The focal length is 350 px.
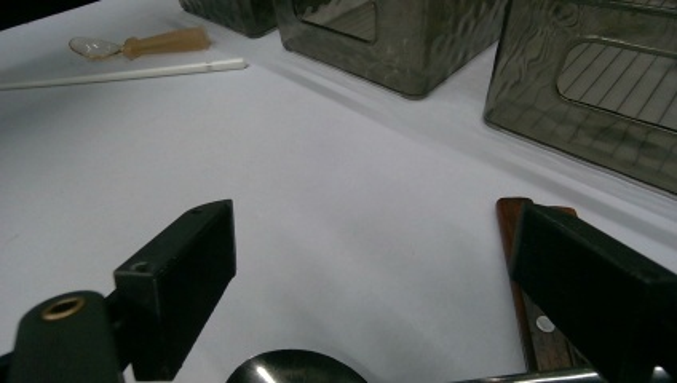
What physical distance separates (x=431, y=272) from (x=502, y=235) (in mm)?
37

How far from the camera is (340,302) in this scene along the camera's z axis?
0.141 m

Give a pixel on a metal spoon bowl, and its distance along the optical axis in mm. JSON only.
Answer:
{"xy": [296, 367], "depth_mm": 119}

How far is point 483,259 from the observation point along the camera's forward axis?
146 millimetres

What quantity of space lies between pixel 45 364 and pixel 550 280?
9.4cm

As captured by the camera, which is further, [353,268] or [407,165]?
[407,165]

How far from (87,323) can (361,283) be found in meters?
0.106

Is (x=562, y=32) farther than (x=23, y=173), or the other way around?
(x=23, y=173)

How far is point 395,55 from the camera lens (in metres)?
0.223

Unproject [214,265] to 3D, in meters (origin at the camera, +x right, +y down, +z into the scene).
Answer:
(-0.029, 0.017, 0.081)

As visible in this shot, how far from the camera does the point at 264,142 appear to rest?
0.218m

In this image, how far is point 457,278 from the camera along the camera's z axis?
0.463ft

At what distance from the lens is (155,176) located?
8.24 inches

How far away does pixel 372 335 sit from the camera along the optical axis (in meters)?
0.130

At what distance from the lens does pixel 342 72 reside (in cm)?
26.6

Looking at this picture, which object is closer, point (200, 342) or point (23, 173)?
point (200, 342)

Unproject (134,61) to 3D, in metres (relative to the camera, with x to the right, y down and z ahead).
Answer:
(-0.192, -0.123, 0.326)

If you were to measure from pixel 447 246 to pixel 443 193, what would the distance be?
0.031 m

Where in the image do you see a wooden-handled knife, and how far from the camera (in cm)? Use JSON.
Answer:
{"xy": [534, 318], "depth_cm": 12.3}
